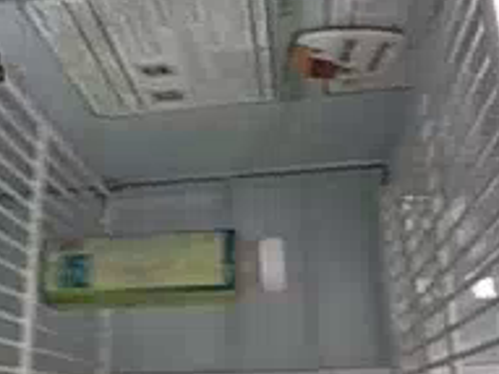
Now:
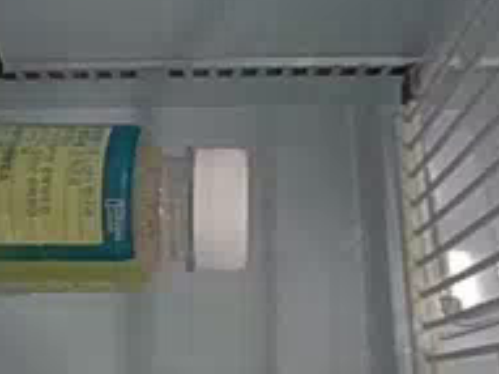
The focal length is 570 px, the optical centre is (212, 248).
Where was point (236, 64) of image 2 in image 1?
[280, 169]
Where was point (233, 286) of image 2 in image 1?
[286, 299]
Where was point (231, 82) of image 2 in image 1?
[279, 178]
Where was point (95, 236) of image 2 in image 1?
[217, 280]
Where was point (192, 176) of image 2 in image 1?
[258, 252]
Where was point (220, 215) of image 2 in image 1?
[271, 268]
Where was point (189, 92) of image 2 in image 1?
[253, 184]
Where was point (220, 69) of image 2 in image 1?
[271, 172]
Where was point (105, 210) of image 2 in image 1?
[222, 269]
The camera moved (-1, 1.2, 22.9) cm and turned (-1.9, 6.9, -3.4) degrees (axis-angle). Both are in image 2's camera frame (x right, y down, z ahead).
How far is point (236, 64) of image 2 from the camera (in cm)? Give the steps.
Match in image 1: (280, 169)
Lens distortion: small
With the camera's turn undone = (280, 169) rotated by (1.9, -6.9, 3.4) degrees = (216, 152)
Disparity in y = 152 − 64 = 88 px
Pixels from centre = 152 − 248 = -96 px
Depth = (focal length × move down − pixels from centre × move ahead) ÷ disparity = (570 × 1.2 − (-96) × 22.9) ÷ 88 = (684 − (-2198.4)) ÷ 88 = 2882.4 ÷ 88 = 32.8 cm
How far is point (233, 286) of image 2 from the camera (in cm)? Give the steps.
Match in image 1: (286, 299)
Lens distortion: small
With the camera's turn undone = (286, 299) rotated by (1.9, -6.9, 3.4) degrees = (214, 282)
Disparity in x = 214 − 233 = -19 px
Pixels from centre = 214 − 212 = 2 px
Depth = (focal length × move right − pixels from centre × move ahead) ÷ disparity = (570 × (-1) − 2 × 22.9) ÷ (-19) = (-570 − 45.8) ÷ (-19) = -615.8 ÷ (-19) = 32.4 cm
